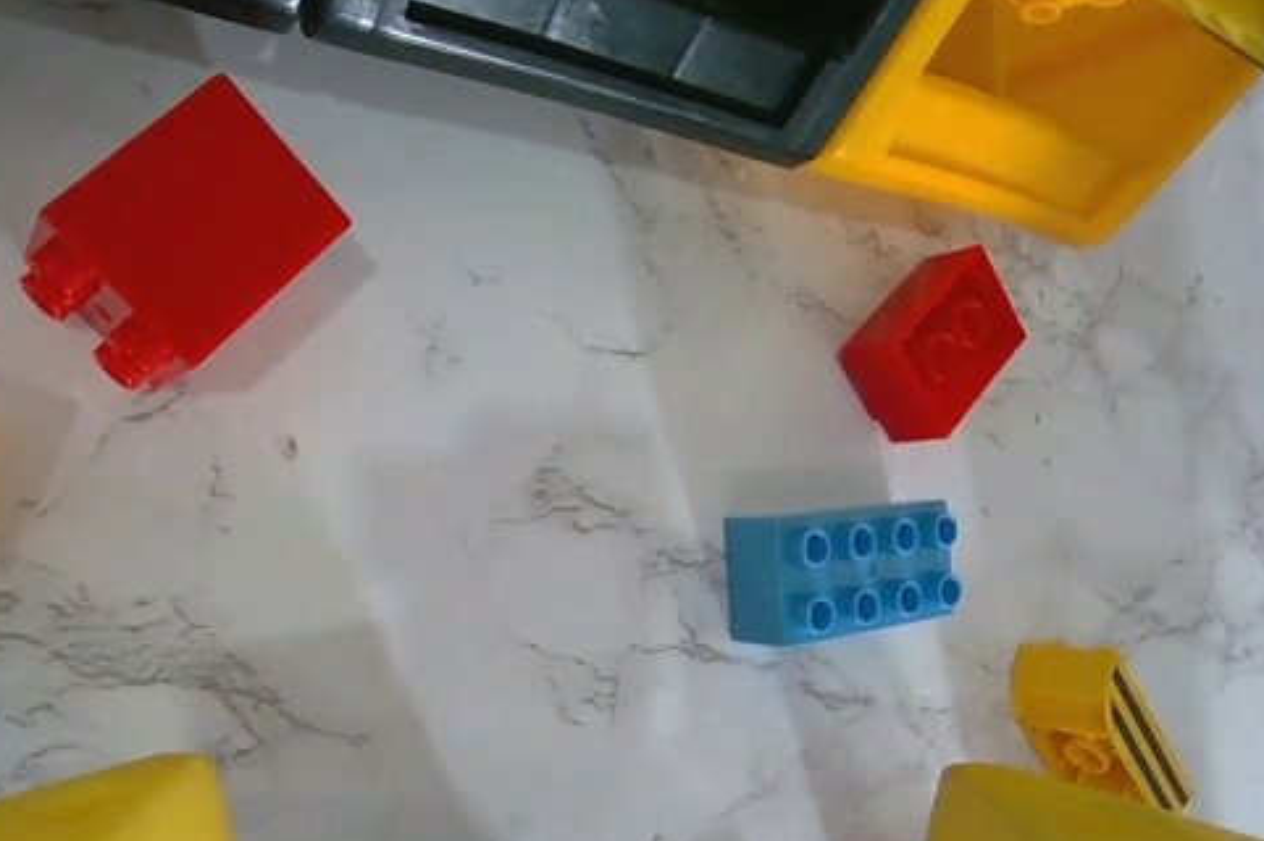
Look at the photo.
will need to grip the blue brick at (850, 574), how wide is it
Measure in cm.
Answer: 3.0 cm.
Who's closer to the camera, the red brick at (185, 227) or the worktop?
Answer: The red brick.
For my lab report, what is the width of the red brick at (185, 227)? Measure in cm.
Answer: 3.1 cm.
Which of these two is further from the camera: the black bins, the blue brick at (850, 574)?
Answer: The blue brick.
